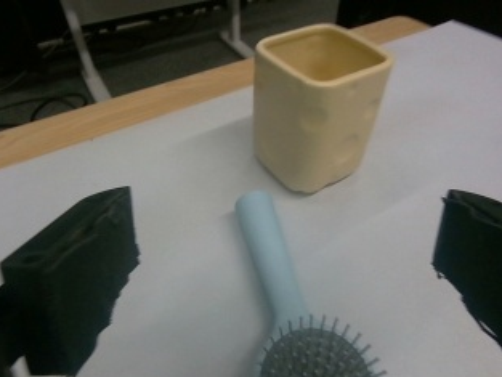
The width across the cup works out to 4.0 inches.
The longest measurement of the handle is around 3.9 inches.
In reality, the handle is 1.0 inches wide.
